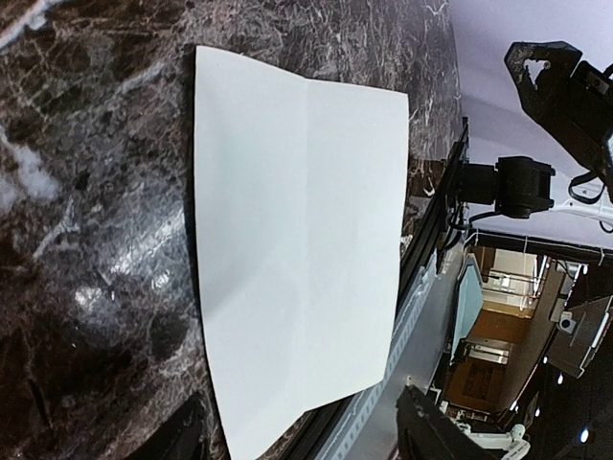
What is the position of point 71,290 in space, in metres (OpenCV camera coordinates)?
(-0.060, 0.016, 0.072)

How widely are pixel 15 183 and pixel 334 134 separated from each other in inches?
5.44

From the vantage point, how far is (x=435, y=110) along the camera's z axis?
1.147 ft

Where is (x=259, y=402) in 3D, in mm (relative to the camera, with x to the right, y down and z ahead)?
(-19, 83, 145)

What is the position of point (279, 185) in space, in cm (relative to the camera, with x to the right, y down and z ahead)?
(-0.8, -1.9, 13.7)

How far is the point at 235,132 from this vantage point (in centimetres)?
11.1

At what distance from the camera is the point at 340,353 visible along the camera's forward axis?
19.9 centimetres

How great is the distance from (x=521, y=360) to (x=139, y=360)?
4468 millimetres

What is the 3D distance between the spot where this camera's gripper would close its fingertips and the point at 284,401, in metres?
0.083

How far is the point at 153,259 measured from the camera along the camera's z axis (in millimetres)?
93

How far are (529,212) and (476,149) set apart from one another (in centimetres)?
28.8

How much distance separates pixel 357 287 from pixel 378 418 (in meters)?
0.235

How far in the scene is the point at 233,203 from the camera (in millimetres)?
117

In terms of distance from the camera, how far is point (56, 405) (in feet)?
0.221

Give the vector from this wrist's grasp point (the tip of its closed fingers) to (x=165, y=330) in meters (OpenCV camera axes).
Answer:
(-0.046, -0.022, 0.007)

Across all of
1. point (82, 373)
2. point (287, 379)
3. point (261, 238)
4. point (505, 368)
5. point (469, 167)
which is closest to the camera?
point (82, 373)

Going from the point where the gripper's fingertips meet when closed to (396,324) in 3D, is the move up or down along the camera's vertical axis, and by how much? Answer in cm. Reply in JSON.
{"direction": "down", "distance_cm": 3.8}

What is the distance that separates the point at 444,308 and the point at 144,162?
62.2 centimetres

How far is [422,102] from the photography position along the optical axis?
304 mm

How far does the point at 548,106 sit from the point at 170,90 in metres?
0.239

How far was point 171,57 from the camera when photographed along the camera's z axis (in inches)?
3.38

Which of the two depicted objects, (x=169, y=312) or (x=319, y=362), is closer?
(x=169, y=312)

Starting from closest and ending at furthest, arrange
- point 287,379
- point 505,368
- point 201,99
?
point 201,99 < point 287,379 < point 505,368

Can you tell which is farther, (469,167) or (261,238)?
(469,167)

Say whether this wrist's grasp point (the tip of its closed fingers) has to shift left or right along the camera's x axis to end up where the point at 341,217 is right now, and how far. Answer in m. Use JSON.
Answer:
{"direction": "right", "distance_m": 0.020}

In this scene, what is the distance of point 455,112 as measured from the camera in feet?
1.549

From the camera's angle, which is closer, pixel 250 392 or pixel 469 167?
pixel 250 392
